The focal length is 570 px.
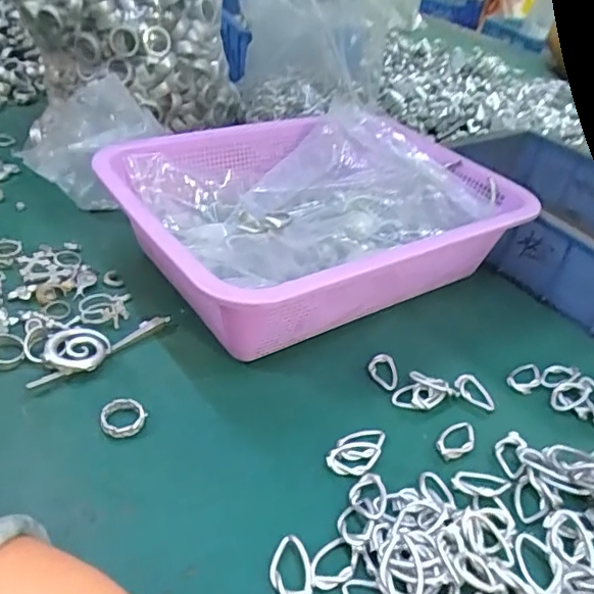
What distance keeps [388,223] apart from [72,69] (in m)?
0.333

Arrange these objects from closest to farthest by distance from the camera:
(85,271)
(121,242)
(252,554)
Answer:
(252,554) → (85,271) → (121,242)

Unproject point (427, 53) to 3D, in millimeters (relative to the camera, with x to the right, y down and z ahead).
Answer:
(215, -402, 938)

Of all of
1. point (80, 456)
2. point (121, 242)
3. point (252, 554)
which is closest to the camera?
point (252, 554)

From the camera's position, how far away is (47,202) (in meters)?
0.498

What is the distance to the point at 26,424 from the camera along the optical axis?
1.060 feet

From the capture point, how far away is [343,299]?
0.372m

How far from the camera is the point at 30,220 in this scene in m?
0.504

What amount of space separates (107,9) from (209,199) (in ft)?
0.752

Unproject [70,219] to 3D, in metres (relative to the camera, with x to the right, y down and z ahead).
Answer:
(-0.198, -0.067, 0.497)

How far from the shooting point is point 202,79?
55.9cm

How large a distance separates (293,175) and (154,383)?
23.6 centimetres

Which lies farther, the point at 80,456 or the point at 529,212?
the point at 529,212

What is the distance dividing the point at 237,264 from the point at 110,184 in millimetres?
101

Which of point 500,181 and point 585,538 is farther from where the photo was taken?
point 500,181

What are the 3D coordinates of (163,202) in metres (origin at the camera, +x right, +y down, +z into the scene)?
(-0.103, -0.073, 0.441)

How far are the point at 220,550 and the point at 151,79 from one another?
0.426m

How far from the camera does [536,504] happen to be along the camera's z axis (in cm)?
31.9

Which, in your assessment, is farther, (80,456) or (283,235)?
(283,235)

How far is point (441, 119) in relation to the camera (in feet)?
2.411

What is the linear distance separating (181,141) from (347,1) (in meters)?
0.260

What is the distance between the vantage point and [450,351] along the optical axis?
41.4 centimetres

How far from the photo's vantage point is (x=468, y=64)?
0.944m
